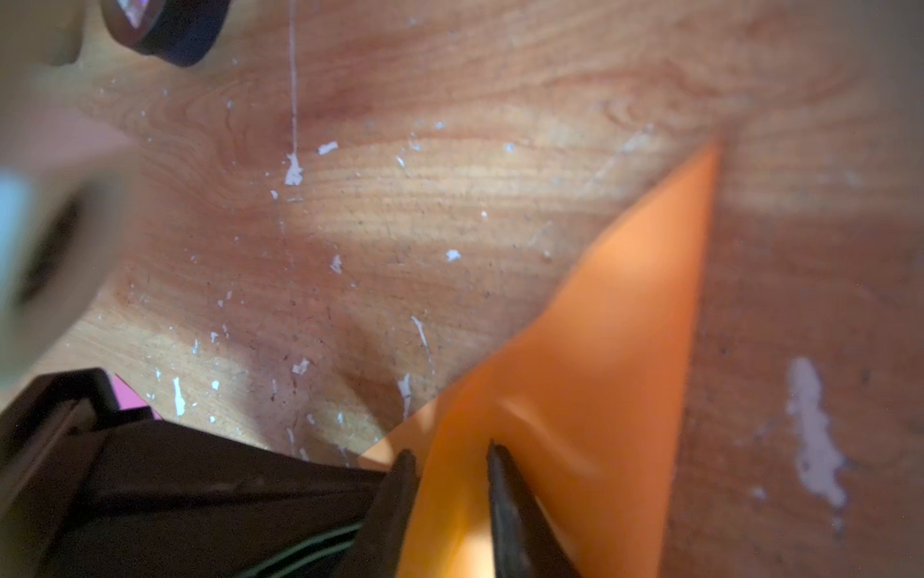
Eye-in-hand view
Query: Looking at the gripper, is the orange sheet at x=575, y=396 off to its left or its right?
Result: Right.
